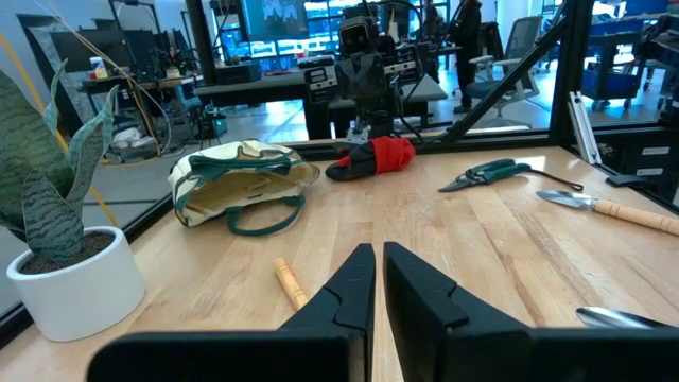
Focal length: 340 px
please estimate depth for the spot at (131,150)
Answer in cm. Answer in JSON. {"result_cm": 409.0}
Could you estimate how far the spot at (586,282) is from the camera? Answer in cm. Answer in JSON. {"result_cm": 32.4}
Please estimate how far the spot at (131,150) lies from the spot at (562,58). Answer in cm. Answer in JSON. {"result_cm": 454.8}
closer one? the spot at (111,30) / the spot at (207,268)
Answer in JSON. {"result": "spot at (207,268)"}
Find the distance between the spot at (562,58) and the camera. Answer in cm. Answer in JSON. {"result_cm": 63.9}
